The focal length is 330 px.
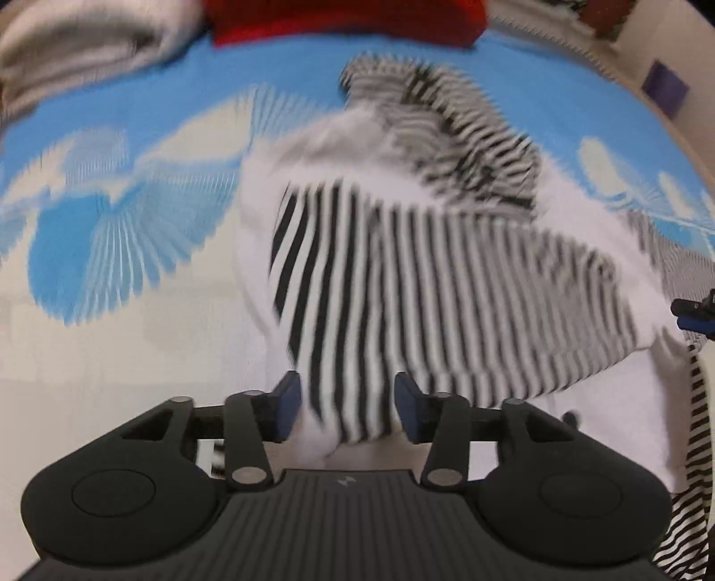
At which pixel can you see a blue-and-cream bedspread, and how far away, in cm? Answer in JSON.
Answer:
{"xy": [112, 215], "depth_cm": 26.1}

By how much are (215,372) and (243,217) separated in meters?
0.14

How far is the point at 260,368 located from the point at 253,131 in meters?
0.27

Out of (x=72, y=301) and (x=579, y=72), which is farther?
(x=579, y=72)

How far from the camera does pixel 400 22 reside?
1.572ft

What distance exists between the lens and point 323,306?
240 mm

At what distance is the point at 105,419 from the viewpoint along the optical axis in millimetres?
184

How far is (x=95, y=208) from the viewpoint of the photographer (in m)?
0.26

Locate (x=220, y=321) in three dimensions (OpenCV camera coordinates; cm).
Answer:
(-9.5, 1.6, 23.0)

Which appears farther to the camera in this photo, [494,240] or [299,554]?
[494,240]

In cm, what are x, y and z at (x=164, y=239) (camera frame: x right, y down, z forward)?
(-16.2, -5.2, 25.5)

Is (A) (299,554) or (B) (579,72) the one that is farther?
(B) (579,72)

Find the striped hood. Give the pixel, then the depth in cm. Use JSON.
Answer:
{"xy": [452, 134], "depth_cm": 31.3}

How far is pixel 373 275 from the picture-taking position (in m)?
0.26

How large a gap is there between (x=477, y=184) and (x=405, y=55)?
1.206 feet

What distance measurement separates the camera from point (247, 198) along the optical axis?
0.932ft

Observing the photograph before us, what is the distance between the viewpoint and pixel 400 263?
0.26 metres

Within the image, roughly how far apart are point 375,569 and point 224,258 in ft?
0.83

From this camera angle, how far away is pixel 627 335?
0.25 m
